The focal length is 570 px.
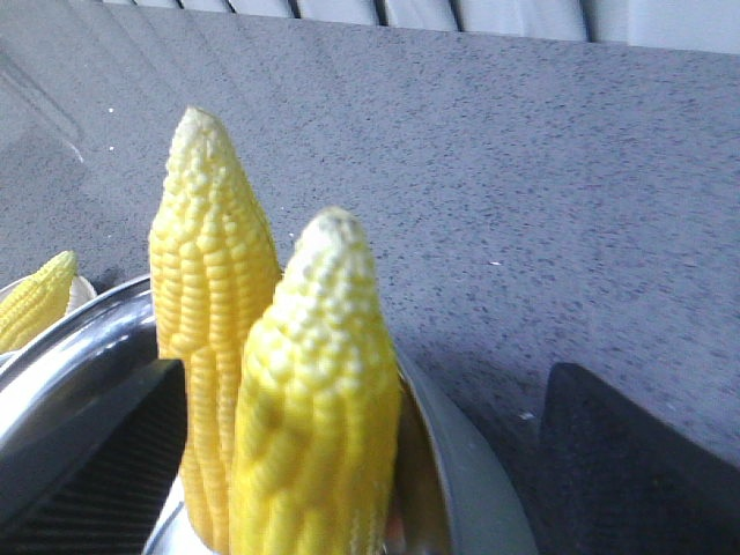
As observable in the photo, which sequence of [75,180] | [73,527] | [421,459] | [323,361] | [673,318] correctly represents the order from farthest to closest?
1. [75,180]
2. [673,318]
3. [421,459]
4. [323,361]
5. [73,527]

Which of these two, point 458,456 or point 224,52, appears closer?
point 458,456

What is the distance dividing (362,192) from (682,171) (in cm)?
21.7

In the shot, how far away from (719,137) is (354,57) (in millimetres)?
337

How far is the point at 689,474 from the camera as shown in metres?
0.078

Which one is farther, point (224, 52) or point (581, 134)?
point (224, 52)

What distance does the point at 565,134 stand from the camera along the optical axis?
399mm

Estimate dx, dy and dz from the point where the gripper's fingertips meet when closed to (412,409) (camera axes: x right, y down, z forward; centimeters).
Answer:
(1.2, 1.5, 5.1)

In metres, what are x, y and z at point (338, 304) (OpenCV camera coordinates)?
(-0.008, 0.010, 0.131)

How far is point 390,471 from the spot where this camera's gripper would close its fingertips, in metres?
0.050

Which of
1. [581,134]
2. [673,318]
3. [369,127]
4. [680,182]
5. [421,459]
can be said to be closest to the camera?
[421,459]

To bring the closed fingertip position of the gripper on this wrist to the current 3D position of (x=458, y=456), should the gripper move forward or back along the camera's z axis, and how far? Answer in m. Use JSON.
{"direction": "forward", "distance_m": 0.047}

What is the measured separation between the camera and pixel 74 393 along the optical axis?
26.3 centimetres

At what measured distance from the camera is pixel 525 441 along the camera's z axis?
28.9 cm

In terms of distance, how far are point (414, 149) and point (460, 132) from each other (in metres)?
0.038

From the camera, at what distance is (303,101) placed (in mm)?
554

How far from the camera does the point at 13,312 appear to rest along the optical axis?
0.432 meters

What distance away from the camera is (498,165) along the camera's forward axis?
0.406 meters

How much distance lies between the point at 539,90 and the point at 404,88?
0.122m

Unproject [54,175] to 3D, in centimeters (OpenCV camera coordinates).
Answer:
(-36.9, -9.8, 66.9)

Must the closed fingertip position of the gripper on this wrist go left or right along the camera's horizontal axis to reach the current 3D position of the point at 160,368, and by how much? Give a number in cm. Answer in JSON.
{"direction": "left", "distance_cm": 4.0}

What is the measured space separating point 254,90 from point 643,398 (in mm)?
478

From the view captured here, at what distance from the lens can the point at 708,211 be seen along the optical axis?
1.063ft

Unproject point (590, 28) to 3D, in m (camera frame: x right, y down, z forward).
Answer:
(0.163, -0.173, 0.431)

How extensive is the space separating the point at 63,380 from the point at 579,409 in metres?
0.239

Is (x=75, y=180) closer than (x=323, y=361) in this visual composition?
No

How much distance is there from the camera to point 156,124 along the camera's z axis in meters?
0.644
